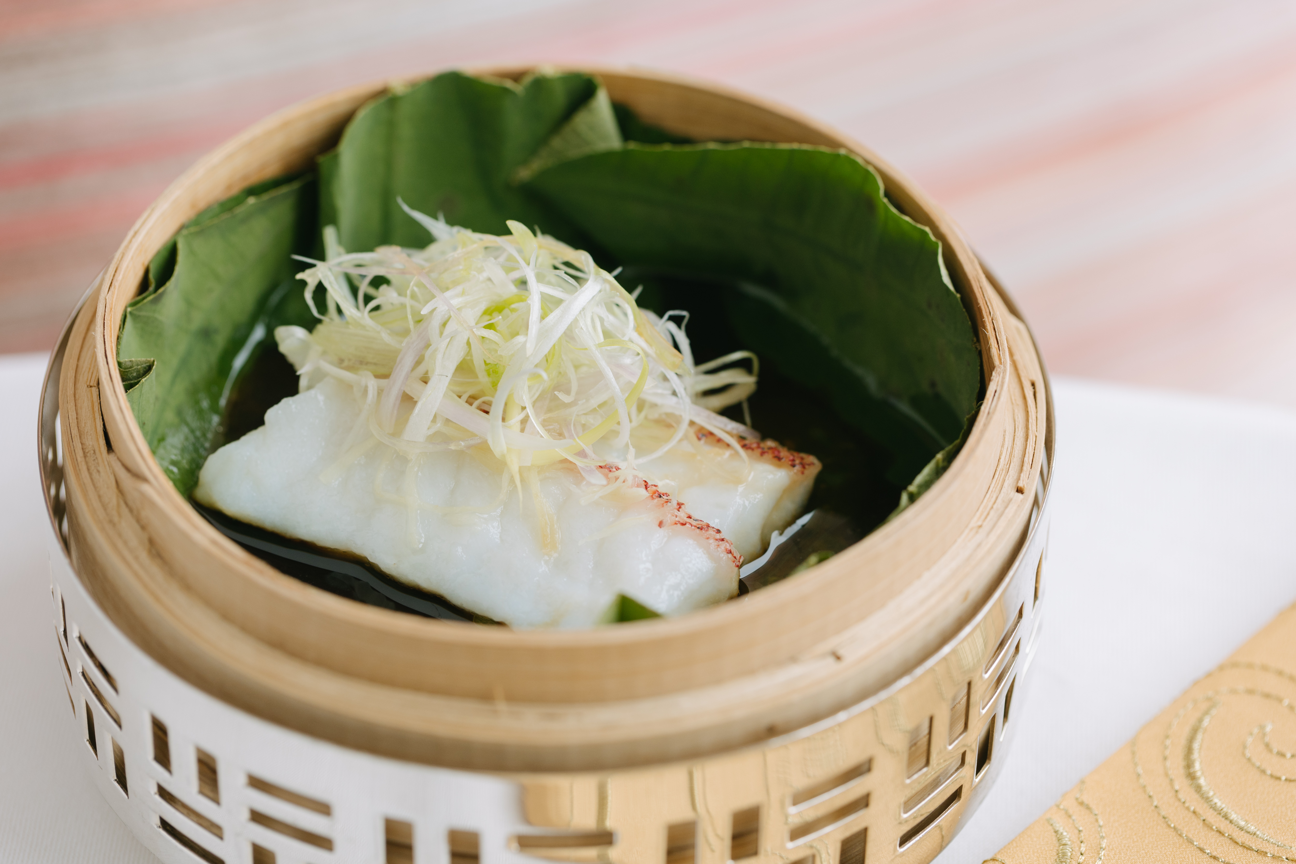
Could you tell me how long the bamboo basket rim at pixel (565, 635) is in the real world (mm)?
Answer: Probably 127 mm.
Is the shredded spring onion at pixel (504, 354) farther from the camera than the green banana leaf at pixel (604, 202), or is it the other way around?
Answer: That's the green banana leaf.
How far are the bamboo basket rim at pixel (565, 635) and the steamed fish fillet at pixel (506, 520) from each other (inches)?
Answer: My estimate is 2.6 in.
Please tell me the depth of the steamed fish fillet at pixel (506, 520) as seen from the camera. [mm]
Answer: The depth is 336 mm.
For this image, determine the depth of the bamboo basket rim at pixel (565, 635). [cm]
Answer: I'd estimate 27.4 cm.
